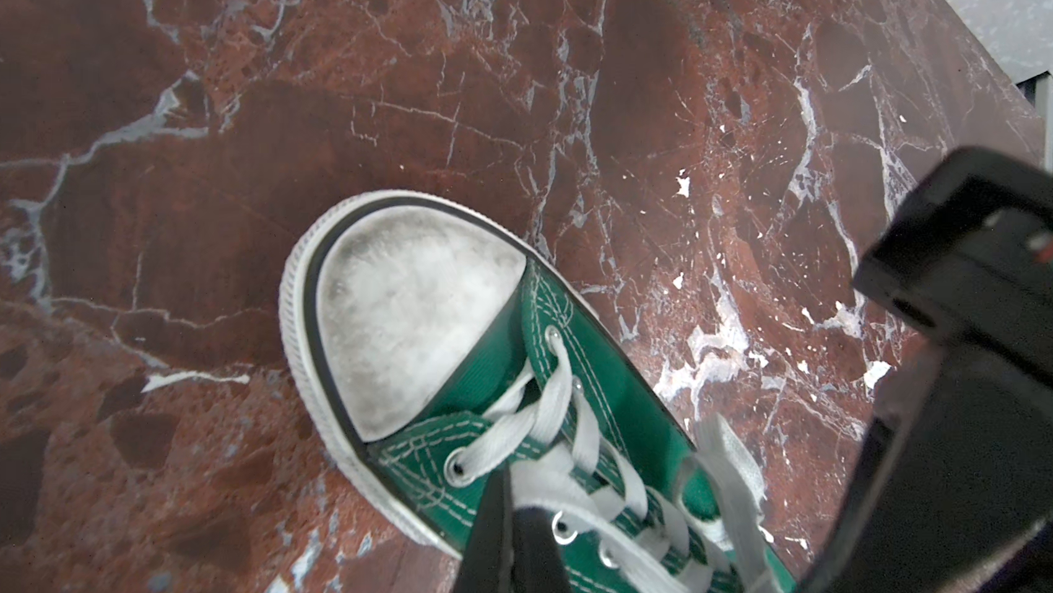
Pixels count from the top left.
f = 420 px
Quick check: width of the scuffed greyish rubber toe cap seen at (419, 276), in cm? ~4.6cm
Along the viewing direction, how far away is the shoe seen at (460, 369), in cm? ~11.7cm
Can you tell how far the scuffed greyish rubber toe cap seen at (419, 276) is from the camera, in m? ~0.119m
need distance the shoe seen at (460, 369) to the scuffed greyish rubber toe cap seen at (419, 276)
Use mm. ~27mm
